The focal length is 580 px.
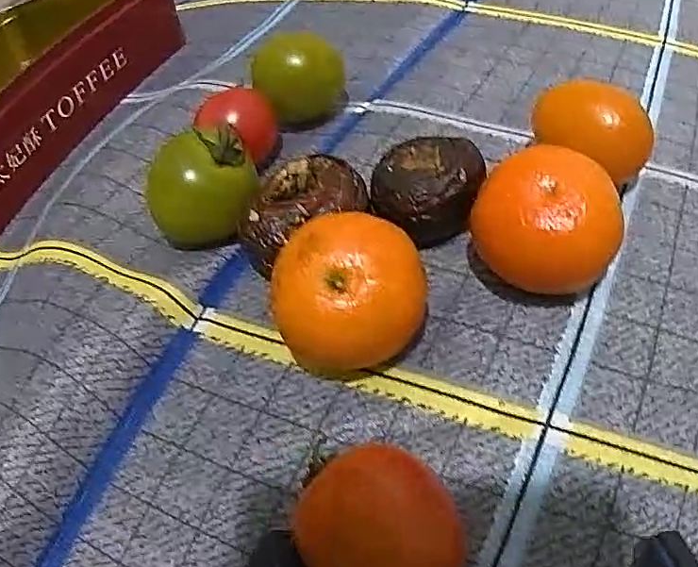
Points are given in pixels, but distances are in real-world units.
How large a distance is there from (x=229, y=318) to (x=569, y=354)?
95 millimetres

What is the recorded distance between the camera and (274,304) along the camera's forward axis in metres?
0.137

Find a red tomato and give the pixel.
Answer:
[239, 122]

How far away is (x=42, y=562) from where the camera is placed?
0.126m

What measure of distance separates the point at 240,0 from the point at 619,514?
0.363m

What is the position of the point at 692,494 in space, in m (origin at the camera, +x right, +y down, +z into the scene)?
(0.077, 0.047, 0.108)

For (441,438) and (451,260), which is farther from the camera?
(451,260)

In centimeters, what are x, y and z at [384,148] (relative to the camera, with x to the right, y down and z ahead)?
(1.1, -4.8, 20.2)

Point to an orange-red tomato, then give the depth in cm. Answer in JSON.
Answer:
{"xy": [380, 527], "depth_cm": 9.1}

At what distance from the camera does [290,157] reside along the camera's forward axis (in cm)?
21.2

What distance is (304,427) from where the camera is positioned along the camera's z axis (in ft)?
0.456

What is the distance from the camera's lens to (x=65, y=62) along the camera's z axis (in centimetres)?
24.1

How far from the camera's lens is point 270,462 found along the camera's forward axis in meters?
0.135

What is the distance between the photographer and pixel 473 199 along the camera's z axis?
160 millimetres

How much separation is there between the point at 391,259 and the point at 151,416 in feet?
0.256

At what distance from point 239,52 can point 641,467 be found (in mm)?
270

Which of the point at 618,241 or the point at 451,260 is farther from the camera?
the point at 451,260

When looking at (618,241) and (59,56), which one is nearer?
(618,241)

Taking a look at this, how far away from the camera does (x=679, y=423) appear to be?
0.120 m
